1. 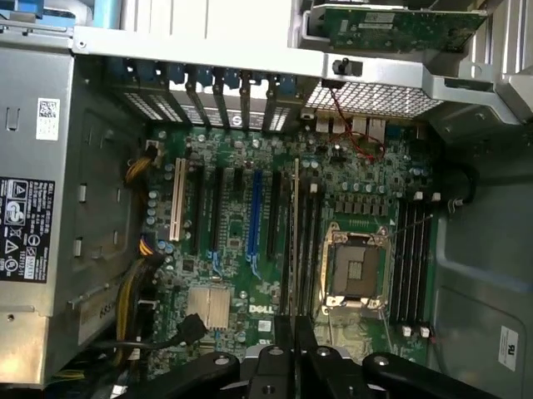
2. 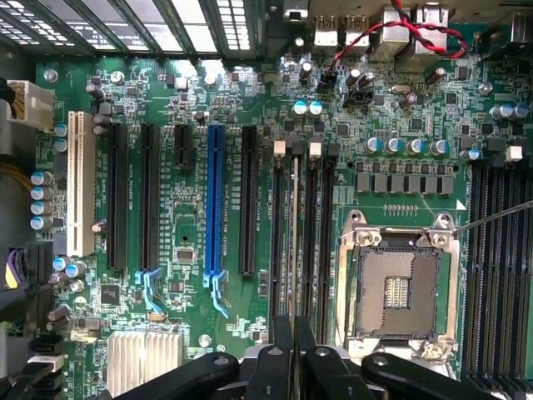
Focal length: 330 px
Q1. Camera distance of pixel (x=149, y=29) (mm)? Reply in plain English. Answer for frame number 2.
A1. Close to 173 mm.

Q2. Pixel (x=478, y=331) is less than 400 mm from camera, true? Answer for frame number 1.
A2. yes

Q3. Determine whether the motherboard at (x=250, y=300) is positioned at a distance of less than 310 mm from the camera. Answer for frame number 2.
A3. yes

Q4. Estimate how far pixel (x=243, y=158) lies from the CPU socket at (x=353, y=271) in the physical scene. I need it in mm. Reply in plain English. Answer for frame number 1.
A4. Roughly 174 mm in a straight line.

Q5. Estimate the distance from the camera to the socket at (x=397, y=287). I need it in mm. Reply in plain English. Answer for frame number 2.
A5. The depth is 207 mm.

